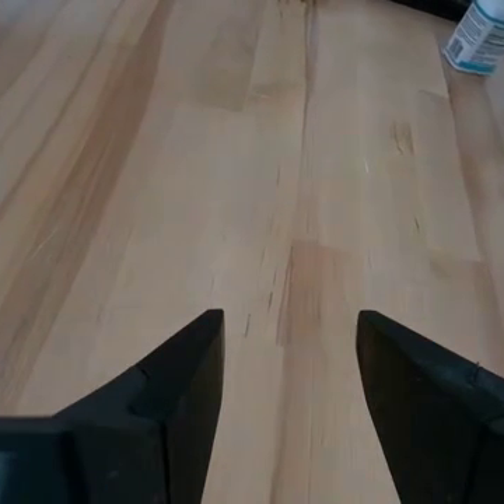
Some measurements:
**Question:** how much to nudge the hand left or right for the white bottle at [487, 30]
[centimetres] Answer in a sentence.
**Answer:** The side-to-side move that centers the gripper on the white bottle at [487, 30] is 20.5 cm to the right.

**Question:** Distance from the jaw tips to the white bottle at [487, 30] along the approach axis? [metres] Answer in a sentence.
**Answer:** Along where the gripper points, the separation between its tips and the white bottle at [487, 30] is 0.372 m.

